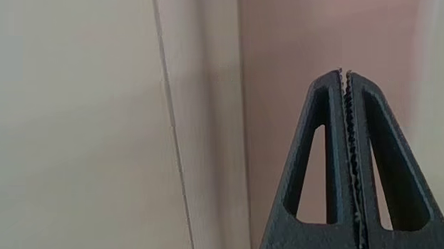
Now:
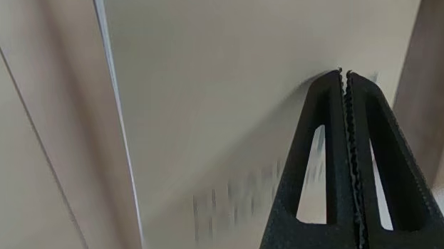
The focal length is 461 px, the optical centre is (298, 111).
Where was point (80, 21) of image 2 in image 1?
[226, 73]
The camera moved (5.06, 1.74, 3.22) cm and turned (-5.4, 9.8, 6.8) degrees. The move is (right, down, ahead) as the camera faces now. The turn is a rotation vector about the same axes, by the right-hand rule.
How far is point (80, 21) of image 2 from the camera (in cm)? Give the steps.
Match in image 1: (226, 73)
Lens distortion: small
Corrected for the turn = (226, 73) rotated by (5.4, -9.8, -6.8) degrees = (134, 40)
Disparity in x = 134 - 80 = 54 px
Pixels from centre = 134 - 298 = -164 px
Depth = (focal length * move right - pixels from centre * move ahead) / disparity = (461 * 5.06 - (-164) * 3.22) / 54 = (2332.66 - (-528.08)) / 54 = 2860.74 / 54 = 53.0 cm
